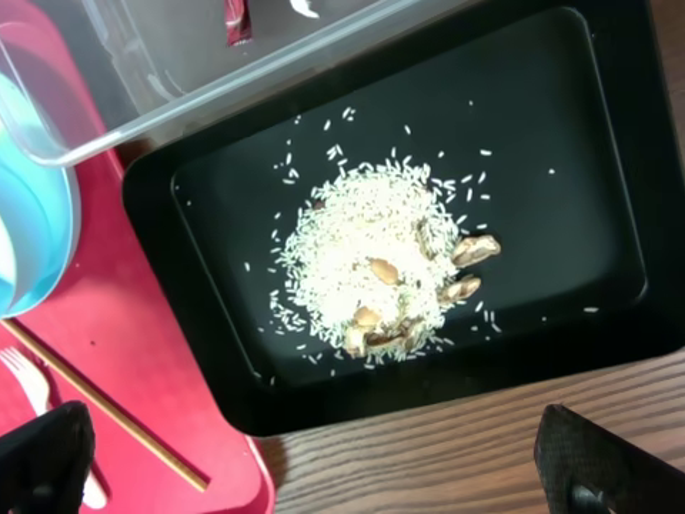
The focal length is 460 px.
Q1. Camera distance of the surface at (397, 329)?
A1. 28.8 centimetres or so.

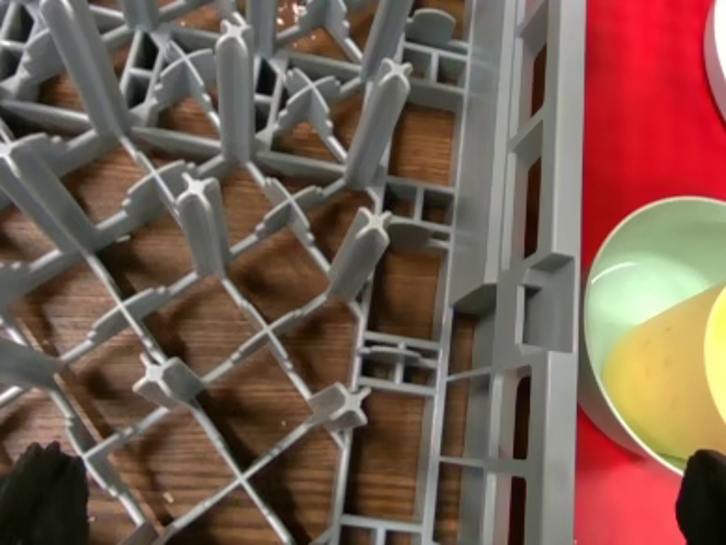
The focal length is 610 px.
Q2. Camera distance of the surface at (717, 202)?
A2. 25.5 centimetres or so.

